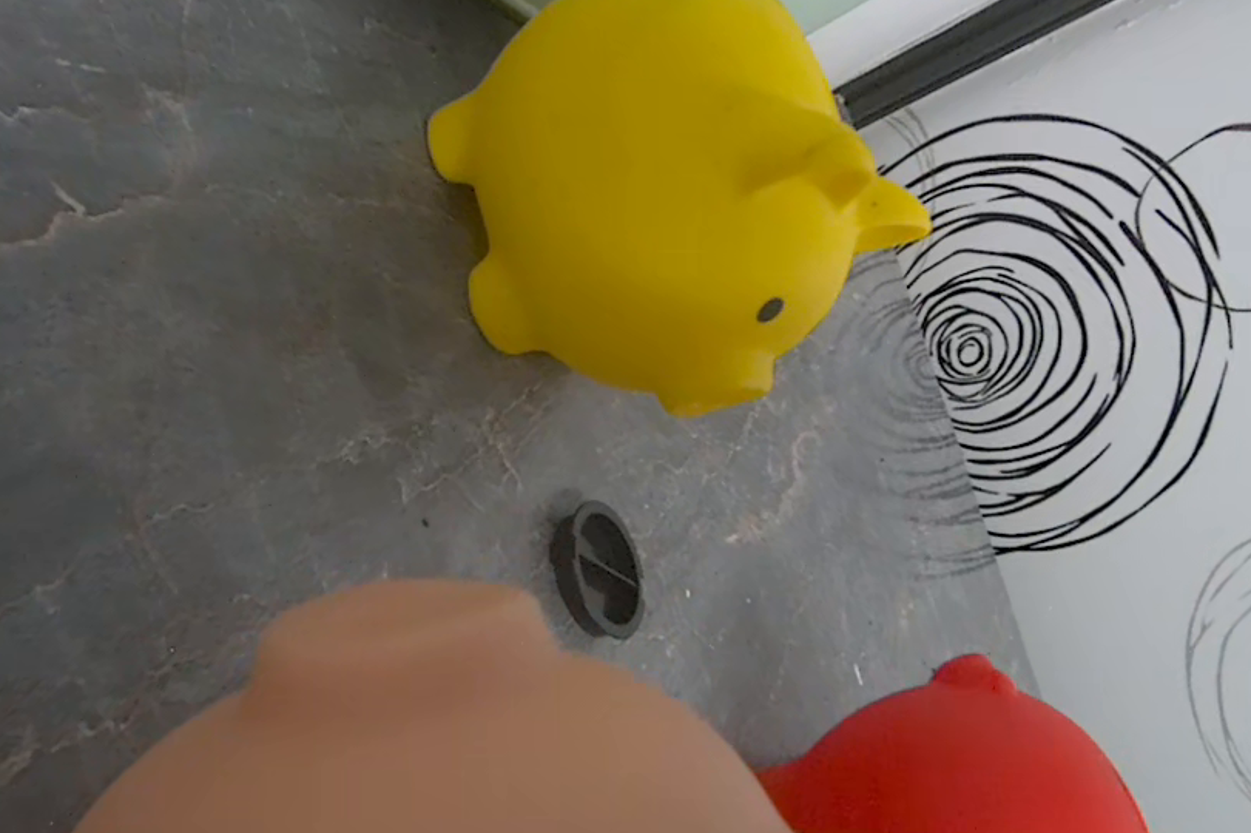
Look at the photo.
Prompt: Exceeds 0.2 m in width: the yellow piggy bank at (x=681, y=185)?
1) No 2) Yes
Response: 1

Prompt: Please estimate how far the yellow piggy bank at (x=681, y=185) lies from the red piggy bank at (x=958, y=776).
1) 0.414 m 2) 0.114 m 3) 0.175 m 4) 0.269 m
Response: 3

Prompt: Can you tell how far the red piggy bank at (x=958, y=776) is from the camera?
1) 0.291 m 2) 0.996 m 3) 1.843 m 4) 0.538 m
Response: 1

